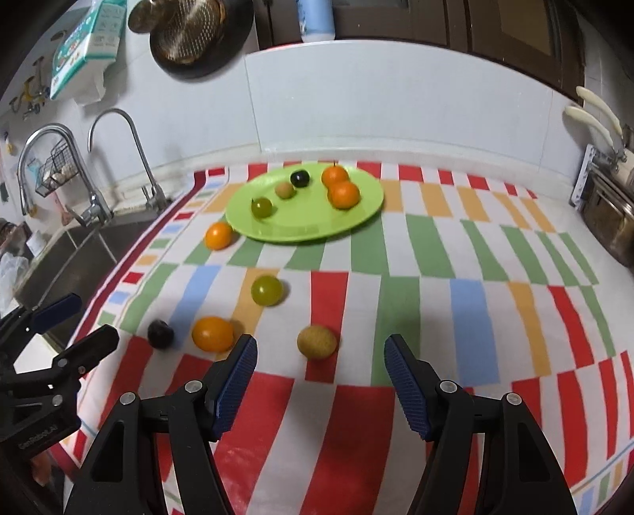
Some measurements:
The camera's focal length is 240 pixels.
Out of the green fruit at (266, 290) and the striped cloth at (416, 253), closest to the camera is the green fruit.
Measured from the camera, the closer of the green plate at (309, 232) and the small tan fruit at (317, 341) is the small tan fruit.
As the crow flies, the green fruit at (266, 290) to the green plate at (309, 232) is 0.088 m.
The orange fruit at (212, 334) sits 0.171 m from the camera.
The z-distance from the camera to the spot at pixel (346, 144) is 0.395 m.
The camera is separated from the spot at pixel (274, 220) by 0.308 m.
Between the spot at pixel (278, 281) and the spot at pixel (254, 378), the one lying at greater depth is the spot at pixel (278, 281).
Along the camera's viewing axis, the spot at pixel (261, 85) is 0.328 m out.
